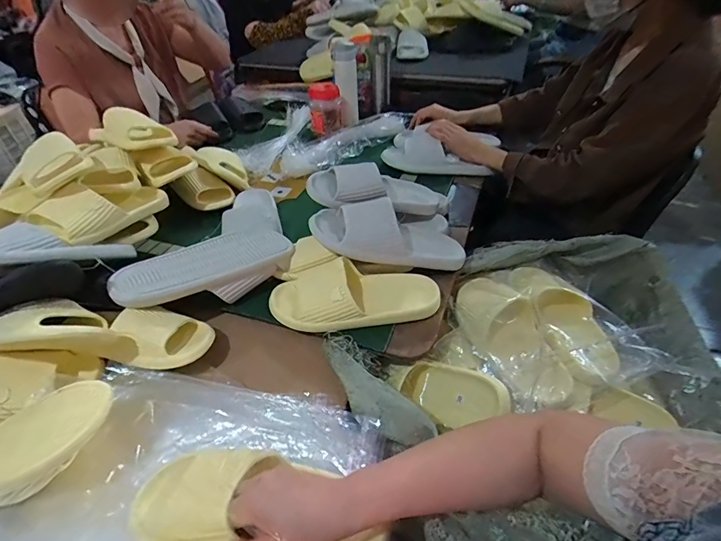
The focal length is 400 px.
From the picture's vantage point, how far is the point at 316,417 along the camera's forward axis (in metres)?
0.503

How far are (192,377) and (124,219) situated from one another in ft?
1.017

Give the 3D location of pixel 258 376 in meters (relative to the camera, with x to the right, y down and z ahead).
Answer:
(-0.146, 0.151, 0.568)

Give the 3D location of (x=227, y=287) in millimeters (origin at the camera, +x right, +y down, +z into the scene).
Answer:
(-216, 27, 644)

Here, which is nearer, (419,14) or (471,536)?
(471,536)

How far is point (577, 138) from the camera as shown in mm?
864

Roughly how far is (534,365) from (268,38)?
167.0 cm

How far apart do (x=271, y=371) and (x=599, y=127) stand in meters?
0.771

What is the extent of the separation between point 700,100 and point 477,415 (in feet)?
1.950

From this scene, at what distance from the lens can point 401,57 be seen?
1.538 m

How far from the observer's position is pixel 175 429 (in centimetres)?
49.6

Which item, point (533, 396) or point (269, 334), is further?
point (269, 334)

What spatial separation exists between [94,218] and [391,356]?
1.674 ft

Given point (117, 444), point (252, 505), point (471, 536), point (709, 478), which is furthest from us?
point (117, 444)

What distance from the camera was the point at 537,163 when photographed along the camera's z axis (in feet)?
2.776

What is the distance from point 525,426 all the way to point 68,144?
79.0 centimetres

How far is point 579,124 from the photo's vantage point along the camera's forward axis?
828mm

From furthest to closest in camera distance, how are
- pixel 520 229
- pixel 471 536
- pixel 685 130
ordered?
pixel 520 229 → pixel 685 130 → pixel 471 536

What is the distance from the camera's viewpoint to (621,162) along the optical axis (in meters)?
0.803

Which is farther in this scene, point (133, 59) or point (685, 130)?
point (133, 59)

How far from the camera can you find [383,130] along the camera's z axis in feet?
3.623

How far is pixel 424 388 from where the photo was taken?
0.607 m

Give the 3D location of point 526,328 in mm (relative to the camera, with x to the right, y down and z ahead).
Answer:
(242, 84, 580)
